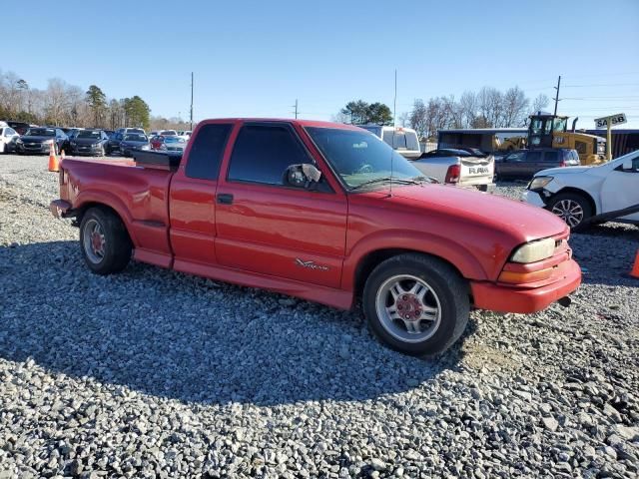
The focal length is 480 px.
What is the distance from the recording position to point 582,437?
110 inches

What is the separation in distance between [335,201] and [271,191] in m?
0.65

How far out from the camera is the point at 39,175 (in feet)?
50.1

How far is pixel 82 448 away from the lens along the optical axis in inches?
99.2

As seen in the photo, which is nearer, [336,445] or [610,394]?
[336,445]

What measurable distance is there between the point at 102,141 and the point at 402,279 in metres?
27.2

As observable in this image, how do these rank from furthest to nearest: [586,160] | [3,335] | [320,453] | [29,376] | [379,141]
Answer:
[586,160] > [379,141] > [3,335] > [29,376] > [320,453]

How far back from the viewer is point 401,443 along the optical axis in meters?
2.68

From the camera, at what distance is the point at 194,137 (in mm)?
4855

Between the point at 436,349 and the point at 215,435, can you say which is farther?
the point at 436,349

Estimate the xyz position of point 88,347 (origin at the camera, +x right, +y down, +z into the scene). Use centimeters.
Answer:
(-175, 82, 365)

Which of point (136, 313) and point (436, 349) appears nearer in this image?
point (436, 349)

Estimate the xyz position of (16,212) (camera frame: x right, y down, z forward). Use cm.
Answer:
(-564, -51, 901)

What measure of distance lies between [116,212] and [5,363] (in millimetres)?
2383

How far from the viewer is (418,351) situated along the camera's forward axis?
365cm

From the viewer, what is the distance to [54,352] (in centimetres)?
356

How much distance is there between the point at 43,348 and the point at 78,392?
2.65 feet

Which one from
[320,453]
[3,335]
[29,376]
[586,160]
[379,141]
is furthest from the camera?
[586,160]

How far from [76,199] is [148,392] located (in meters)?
3.38

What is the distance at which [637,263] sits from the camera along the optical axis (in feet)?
20.4

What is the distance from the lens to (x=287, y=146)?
4.31m

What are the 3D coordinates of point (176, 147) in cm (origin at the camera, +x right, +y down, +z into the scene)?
(-686, -442, 2316)

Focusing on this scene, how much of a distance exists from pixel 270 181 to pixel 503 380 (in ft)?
8.08
